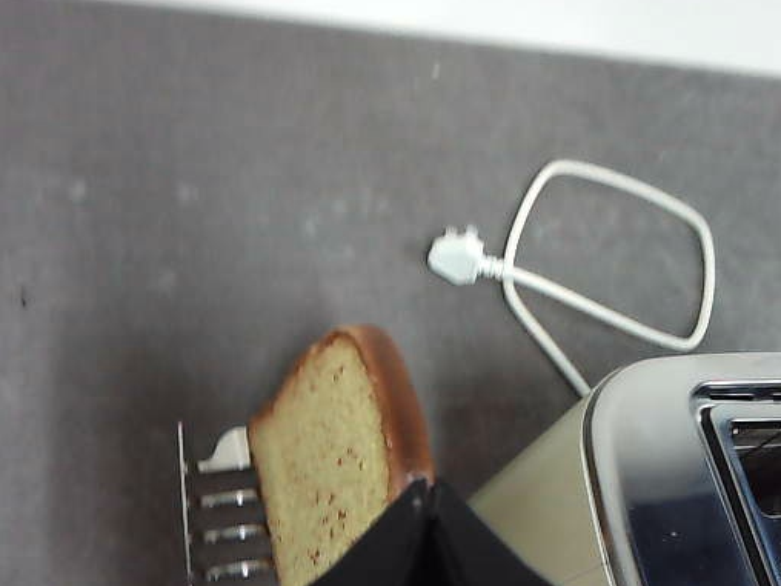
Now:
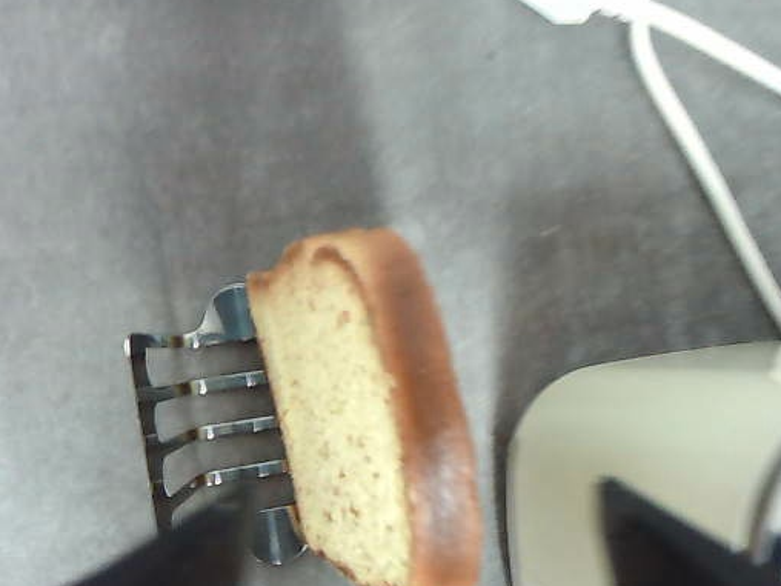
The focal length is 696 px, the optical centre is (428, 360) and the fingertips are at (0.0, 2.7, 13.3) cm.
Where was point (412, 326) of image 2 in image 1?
[393, 370]
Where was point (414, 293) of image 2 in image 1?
[392, 356]
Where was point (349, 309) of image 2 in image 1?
[346, 361]
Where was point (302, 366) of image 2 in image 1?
[298, 445]
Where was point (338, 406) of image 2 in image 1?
[332, 444]
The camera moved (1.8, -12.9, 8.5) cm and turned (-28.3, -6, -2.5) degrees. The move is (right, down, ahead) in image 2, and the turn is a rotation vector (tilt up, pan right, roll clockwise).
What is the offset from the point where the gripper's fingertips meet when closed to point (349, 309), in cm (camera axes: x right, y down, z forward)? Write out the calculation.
Match in image 1: (346, 361)
Lens distortion: small
Without the rotation = (346, 361) rotated by (28.3, 6, 2.5) degrees = (423, -15)
Disparity in y = -15 - 309 = -324 px
Pixels from centre = -15 - 360 = -375 px
Depth = (focal length × move down - pixels from centre × move ahead) / disparity = (696 × (-12.9) - (-375) × 8.5) / (-324) = (-8978.4 - (-3187.5)) / (-324) = -5790.9 / (-324) = 17.9 cm
Right of the camera = (x - centre x) × depth / focal length = (349 - 428) × 17.9 / 696 = -2.0 cm
Down from the camera = (y - centre y) × depth / focal length = (309 - 360) × 17.9 / 696 = -1.3 cm
Offset = (right, down, depth) - fingertips = (-2.0, -1.3, 17.9) - (0.0, 2.7, 13.3) = (-2.0, -4.0, 4.6) cm
Between the fingers? no
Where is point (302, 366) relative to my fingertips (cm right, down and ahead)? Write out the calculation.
Match in image 1: (298, 445)
Lens distortion: small
Without the rotation = (298, 445) rotated by (28.3, 6, 2.5) degrees = (372, 85)
Disparity in y = 85 - 366 = -281 px
Pixels from centre = 85 - 360 = -275 px
Depth = (focal length × move down - pixels from centre × move ahead) / disparity = (696 × (-12.9) - (-275) × 8.5) / (-281) = (-8978.4 - (-2337.5)) / (-281) = -6640.9 / (-281) = 23.6 cm
Right of the camera = (x - centre x) × depth / focal length = (302 - 428) × 23.6 / 696 = -4.3 cm
Down from the camera = (y - centre y) × depth / focal length = (366 - 360) × 23.6 / 696 = 0.2 cm
Offset = (right, down, depth) - fingertips = (-4.3, 0.2, 23.6) - (0.0, 2.7, 13.3) = (-4.3, -2.5, 10.3) cm
Between the fingers? no
